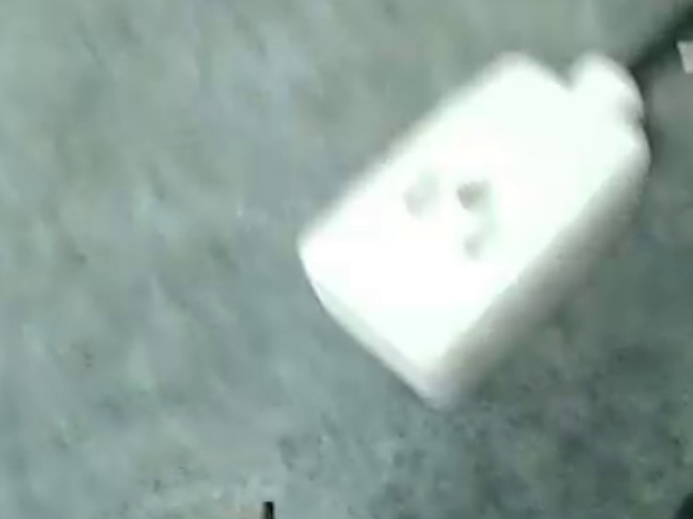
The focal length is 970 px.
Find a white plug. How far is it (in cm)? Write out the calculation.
Position in the image: (449, 249)
Opposite edges: (413, 129), (570, 284)
Span in the image = √((570 - 413)² + (284 - 129)²) = 221 px
Physical span ≈ 3.4 cm
Distance from the camera = focal length · physical span / span in the image = 970 · 3.4 / 221 = 14.9 cm
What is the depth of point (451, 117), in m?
0.147
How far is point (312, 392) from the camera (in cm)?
16.3
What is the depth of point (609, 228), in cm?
14.2
